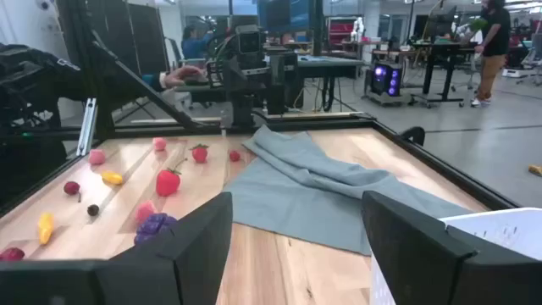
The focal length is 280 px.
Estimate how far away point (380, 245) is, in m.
0.091
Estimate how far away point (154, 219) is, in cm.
31.9
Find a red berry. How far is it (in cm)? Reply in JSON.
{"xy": [168, 179], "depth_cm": 45.0}
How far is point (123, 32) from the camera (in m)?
3.619
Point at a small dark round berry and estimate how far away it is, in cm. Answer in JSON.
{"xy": [93, 208], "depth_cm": 40.3}
